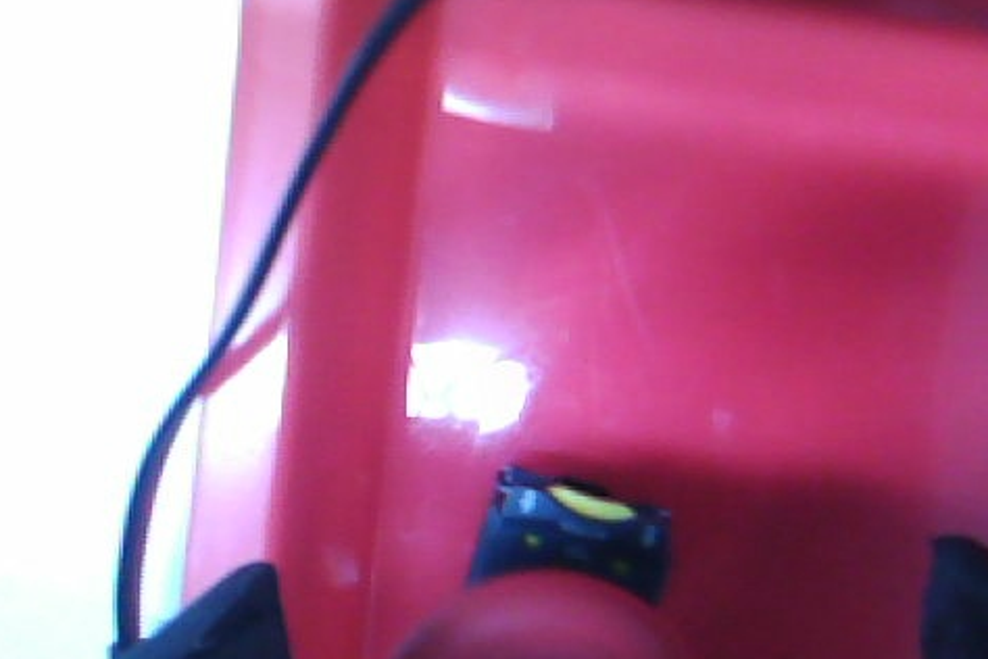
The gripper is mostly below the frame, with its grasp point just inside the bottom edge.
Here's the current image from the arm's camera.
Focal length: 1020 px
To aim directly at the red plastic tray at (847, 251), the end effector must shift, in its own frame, up.
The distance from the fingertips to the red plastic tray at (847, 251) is 93mm.
